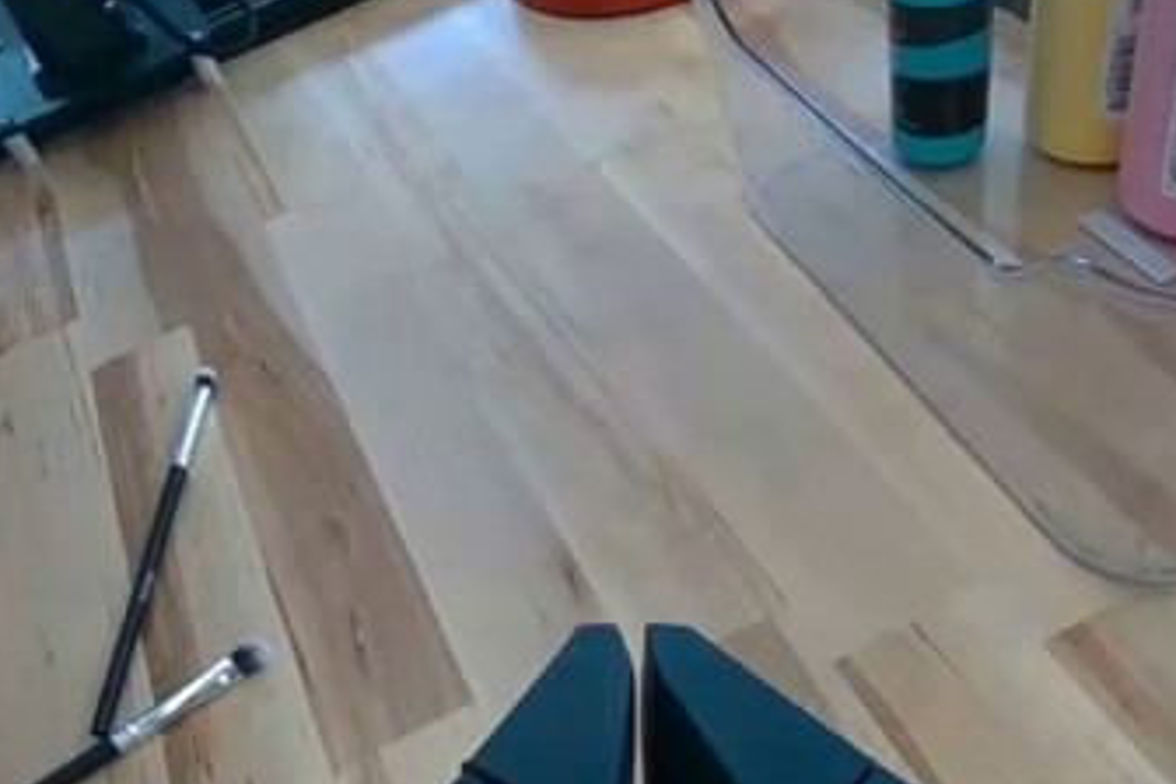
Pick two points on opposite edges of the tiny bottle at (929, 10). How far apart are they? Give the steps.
Actual span ≈ 3.3 cm
Edge pixels: (890, 10), (992, 10)
Span in the image = 992 - 890 = 102 px
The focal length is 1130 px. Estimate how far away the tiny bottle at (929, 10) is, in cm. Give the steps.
Distance from the camera = focal length · actual span / span in the image = 1130 · 3.3 / 102 = 36.6 cm
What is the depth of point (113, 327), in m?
0.475
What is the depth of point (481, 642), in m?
0.325
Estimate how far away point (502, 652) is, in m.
0.320
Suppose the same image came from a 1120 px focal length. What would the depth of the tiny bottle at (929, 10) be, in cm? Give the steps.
Distance from the camera = focal length · actual span / span in the image = 1120 · 3.3 / 102 = 36.2 cm
